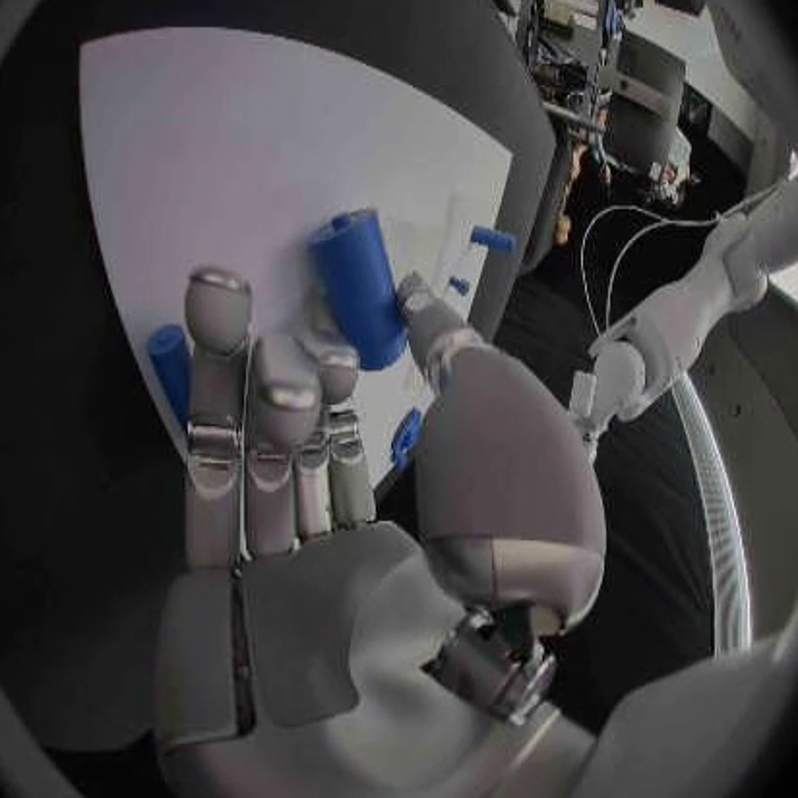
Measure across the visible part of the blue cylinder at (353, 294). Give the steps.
True size ≈ 3.4 cm
Endpoints: (326, 301), (393, 284)
Size in the image = √((393 - 326)² + (301 - 284)²) = 69 px
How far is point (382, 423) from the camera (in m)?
0.285
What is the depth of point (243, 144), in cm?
7.1
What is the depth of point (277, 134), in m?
0.079
